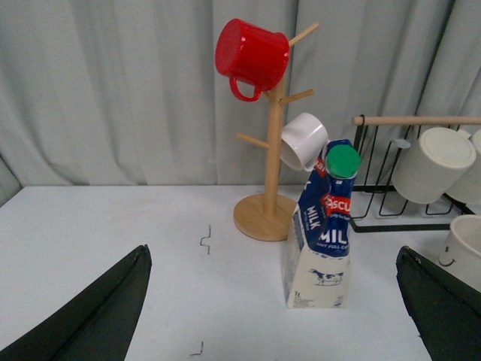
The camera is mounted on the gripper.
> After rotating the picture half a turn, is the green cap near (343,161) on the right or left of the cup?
left
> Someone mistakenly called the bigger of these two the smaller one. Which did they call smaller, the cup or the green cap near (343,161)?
the cup
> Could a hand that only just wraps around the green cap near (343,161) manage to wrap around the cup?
no
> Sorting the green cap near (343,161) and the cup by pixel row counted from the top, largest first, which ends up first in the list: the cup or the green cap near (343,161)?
the green cap
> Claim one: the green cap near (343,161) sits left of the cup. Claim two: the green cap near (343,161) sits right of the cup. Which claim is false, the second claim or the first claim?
the first claim
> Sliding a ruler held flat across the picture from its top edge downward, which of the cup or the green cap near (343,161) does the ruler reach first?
the cup
